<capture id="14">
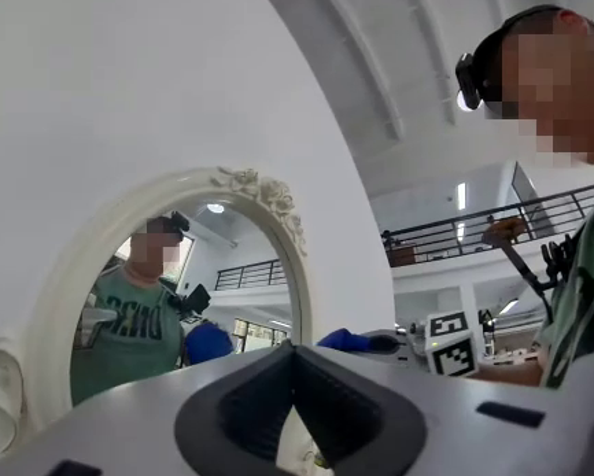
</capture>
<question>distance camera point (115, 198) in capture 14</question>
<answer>23.3 cm.</answer>
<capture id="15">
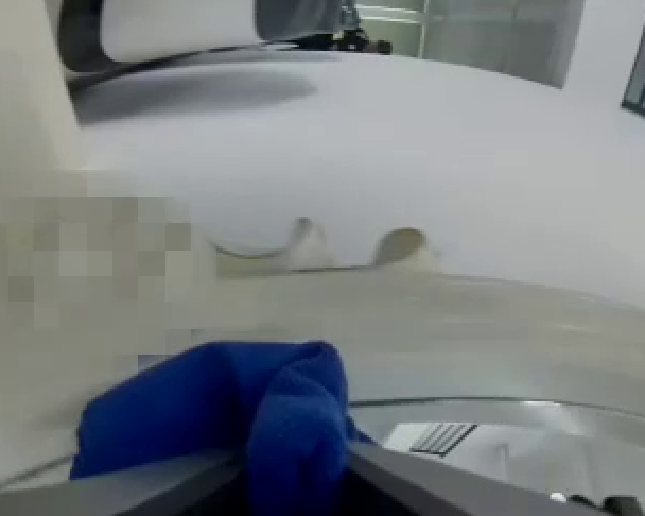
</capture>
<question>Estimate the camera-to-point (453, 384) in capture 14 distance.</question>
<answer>5.5 cm.</answer>
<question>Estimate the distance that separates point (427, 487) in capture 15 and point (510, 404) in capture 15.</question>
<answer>8.7 cm.</answer>
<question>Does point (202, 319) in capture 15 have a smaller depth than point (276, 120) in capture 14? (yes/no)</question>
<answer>Yes.</answer>
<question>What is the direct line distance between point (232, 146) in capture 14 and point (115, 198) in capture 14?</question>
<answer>29.2 cm.</answer>
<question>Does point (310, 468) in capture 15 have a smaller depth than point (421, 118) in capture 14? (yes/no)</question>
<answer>Yes.</answer>
